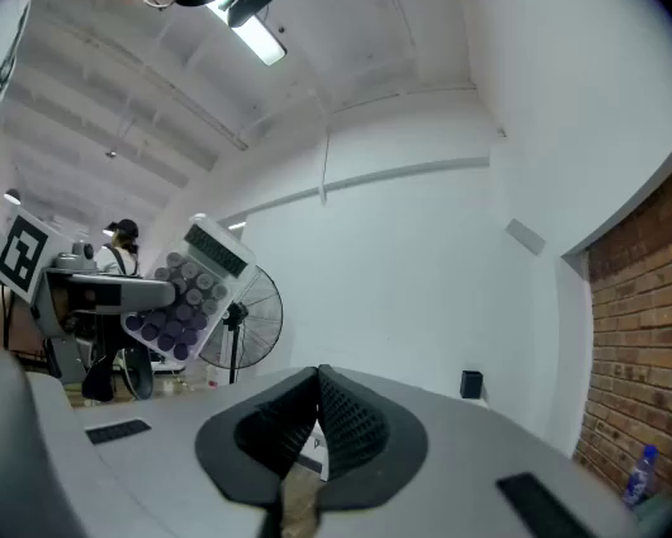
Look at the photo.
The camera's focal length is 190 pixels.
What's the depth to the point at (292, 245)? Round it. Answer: 1.6 meters
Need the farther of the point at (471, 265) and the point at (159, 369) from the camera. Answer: The point at (159, 369)
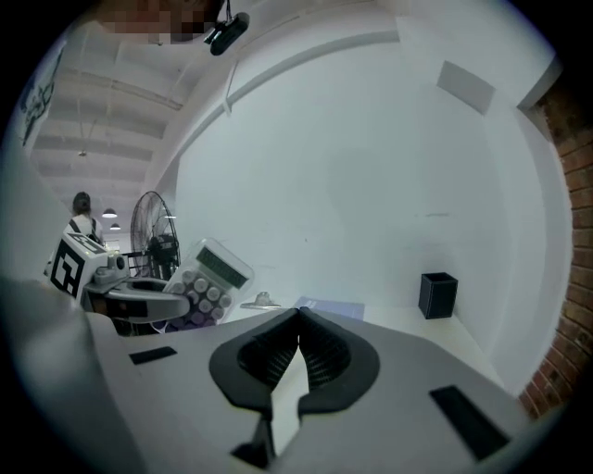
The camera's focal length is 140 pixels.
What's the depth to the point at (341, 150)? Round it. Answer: 0.5 meters
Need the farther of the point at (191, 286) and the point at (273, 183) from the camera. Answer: The point at (273, 183)
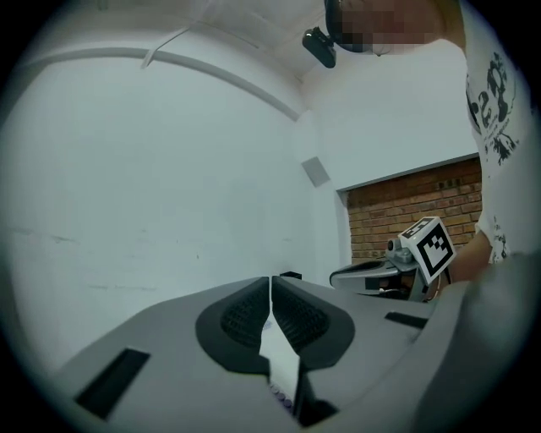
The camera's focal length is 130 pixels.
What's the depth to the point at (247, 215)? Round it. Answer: 0.6 meters
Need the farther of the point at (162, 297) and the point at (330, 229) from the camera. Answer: The point at (330, 229)
